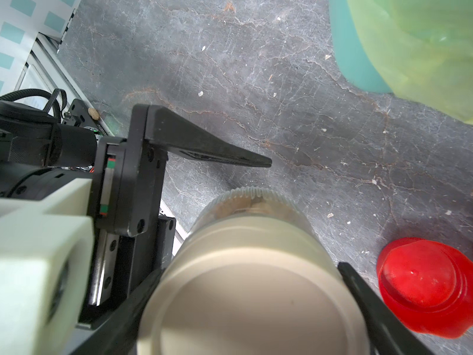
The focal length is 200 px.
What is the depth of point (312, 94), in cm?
22.9
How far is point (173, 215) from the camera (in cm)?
29.8
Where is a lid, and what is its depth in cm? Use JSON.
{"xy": [432, 285], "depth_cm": 17.9}
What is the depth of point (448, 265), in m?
0.17
